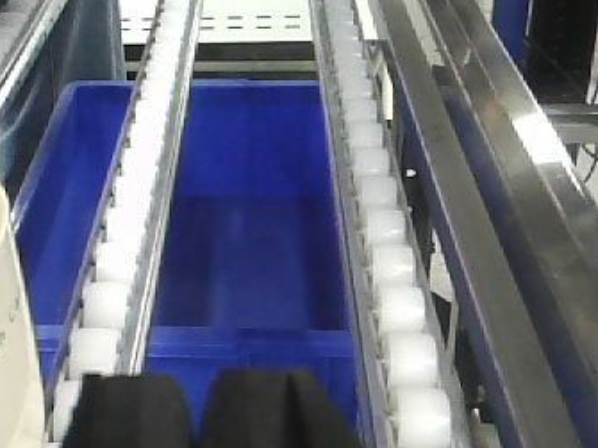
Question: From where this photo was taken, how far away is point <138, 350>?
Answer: Roughly 44.1 centimeters

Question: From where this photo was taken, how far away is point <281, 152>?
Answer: Roughly 107.0 centimeters

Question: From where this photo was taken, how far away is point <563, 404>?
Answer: Roughly 38.7 centimeters

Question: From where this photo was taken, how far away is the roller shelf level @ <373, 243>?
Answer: Roughly 47.4 centimeters

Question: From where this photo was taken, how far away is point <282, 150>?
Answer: Roughly 106.9 centimeters

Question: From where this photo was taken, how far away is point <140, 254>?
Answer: Roughly 49.3 centimeters

